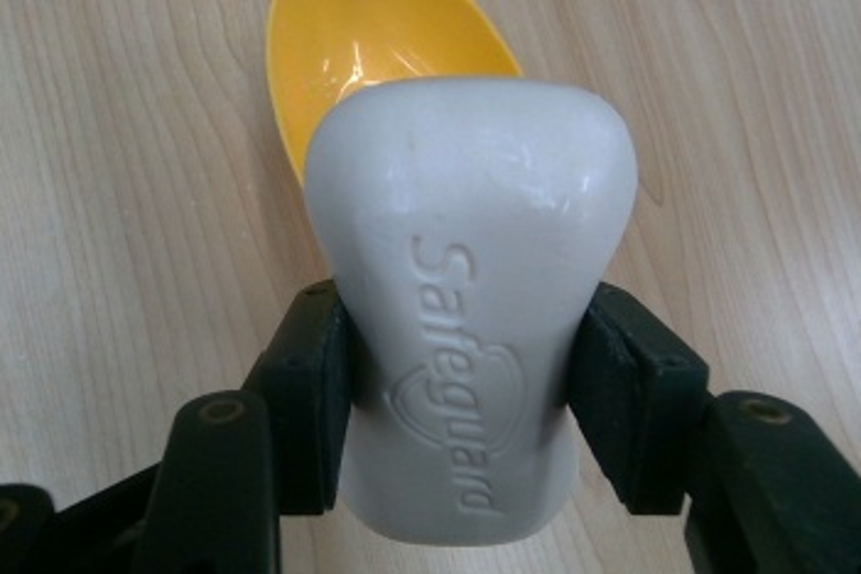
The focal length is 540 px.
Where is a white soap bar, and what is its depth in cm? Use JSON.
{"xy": [472, 170], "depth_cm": 7.3}
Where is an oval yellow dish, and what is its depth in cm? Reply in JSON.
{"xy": [347, 45], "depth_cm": 19.8}
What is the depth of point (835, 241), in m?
0.24
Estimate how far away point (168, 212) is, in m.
0.20
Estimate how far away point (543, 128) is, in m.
0.07
